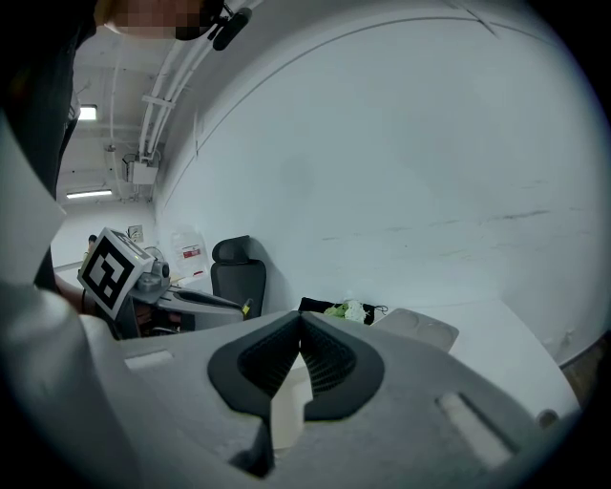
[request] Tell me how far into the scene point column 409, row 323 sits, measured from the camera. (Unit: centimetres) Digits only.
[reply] 29.7
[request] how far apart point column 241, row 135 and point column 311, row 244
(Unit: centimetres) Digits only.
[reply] 87.4
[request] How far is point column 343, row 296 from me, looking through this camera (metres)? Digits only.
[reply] 0.603
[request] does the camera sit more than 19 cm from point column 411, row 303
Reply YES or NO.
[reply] YES
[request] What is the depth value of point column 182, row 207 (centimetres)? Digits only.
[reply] 154.8
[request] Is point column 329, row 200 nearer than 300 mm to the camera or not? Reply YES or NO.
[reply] NO
